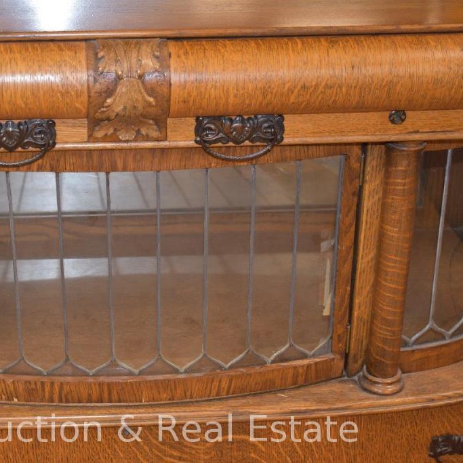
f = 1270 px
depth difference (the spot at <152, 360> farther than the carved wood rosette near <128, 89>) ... 0.23 m
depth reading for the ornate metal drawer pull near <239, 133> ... 1.52 m
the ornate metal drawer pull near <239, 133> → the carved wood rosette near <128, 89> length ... 0.15 m
